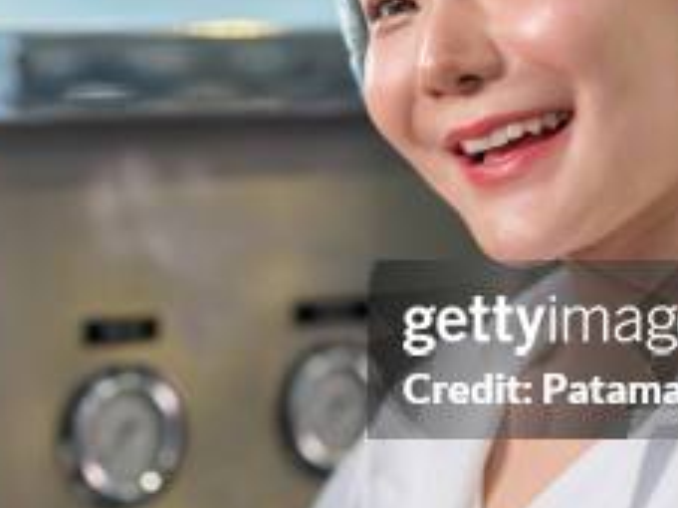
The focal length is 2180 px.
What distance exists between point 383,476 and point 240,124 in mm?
238

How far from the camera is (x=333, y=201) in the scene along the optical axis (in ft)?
3.90

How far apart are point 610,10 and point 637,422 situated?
17 centimetres

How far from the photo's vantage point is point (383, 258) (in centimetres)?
119

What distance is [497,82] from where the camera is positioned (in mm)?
855

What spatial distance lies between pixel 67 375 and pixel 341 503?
6.4 inches

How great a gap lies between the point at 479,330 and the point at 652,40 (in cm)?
18

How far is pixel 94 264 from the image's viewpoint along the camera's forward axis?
111 centimetres

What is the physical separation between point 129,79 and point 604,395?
1.05 feet

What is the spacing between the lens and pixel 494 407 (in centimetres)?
97

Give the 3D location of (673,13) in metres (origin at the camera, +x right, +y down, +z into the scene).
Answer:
(0.13, -0.09, 0.86)

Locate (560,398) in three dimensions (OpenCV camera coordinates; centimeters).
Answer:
(9, 6, 94)

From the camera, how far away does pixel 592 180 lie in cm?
86

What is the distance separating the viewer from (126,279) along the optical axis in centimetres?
112

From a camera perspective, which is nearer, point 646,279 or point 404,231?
point 646,279

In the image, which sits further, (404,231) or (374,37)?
(404,231)

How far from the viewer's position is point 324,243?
118 centimetres

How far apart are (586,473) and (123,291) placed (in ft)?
1.05

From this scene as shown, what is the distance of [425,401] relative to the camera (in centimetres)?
99

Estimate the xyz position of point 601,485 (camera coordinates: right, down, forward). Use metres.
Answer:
(0.10, 0.09, 0.88)

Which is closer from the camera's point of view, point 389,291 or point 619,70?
point 619,70
